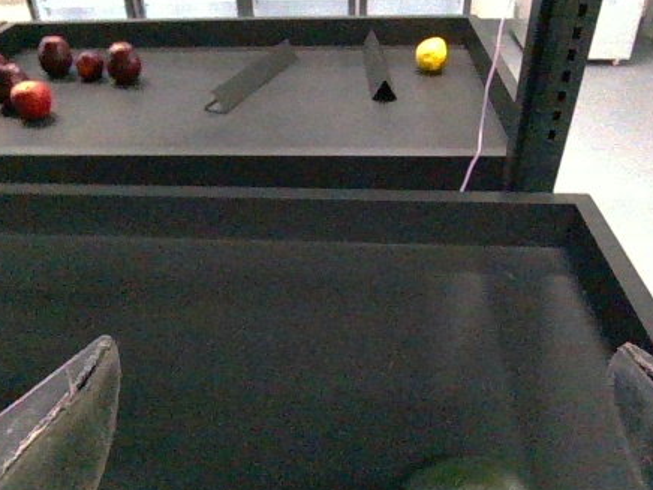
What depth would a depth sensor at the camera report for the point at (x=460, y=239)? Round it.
31 inches
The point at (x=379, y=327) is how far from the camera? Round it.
27 inches
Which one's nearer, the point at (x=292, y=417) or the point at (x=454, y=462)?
the point at (x=454, y=462)
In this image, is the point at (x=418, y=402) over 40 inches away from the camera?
no
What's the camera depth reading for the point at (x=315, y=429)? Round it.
22 inches
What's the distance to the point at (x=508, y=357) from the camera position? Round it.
25 inches
